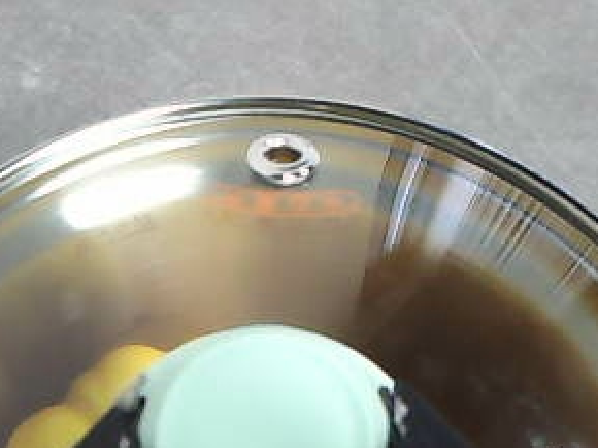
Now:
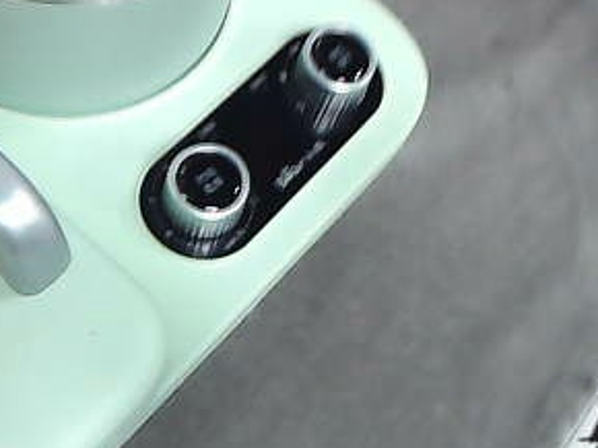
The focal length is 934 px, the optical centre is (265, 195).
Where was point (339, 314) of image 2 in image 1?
out of view
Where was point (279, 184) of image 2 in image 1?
out of view
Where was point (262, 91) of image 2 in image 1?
out of view
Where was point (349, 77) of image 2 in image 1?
out of view
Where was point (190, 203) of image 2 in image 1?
out of view
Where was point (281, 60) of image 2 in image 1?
out of view
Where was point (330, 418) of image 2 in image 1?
out of view
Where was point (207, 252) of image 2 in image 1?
out of view
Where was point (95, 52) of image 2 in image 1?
out of view
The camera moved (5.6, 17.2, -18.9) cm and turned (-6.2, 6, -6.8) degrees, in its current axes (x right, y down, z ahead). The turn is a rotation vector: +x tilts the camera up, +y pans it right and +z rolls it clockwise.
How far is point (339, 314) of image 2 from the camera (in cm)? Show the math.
Same point in image 1: out of view, so can't triangulate
Depth by eye ≈ 43.3 cm
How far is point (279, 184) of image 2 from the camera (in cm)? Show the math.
Same point in image 1: out of view, so can't triangulate
Depth by eye ≈ 38.8 cm
